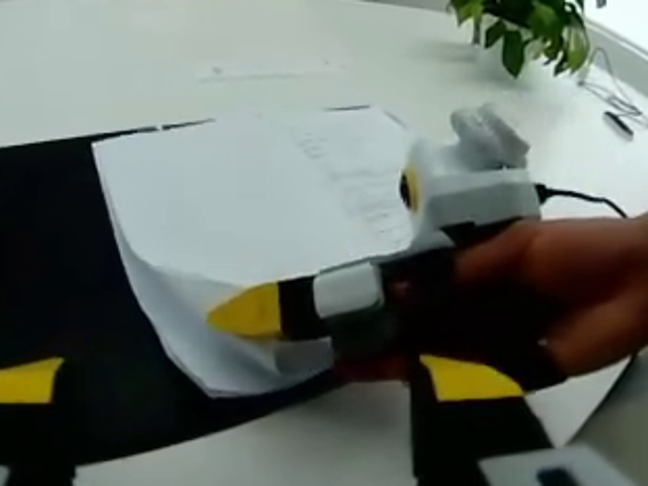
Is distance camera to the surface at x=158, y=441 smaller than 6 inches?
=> no
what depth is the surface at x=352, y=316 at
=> 8.1 inches
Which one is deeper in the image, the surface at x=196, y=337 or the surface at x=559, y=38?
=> the surface at x=559, y=38
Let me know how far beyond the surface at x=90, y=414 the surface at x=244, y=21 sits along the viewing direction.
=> 23.5 inches
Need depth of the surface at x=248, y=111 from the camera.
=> 19.7 inches
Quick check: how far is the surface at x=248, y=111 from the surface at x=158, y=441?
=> 15.7 inches
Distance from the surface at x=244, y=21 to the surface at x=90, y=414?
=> 32.0 inches
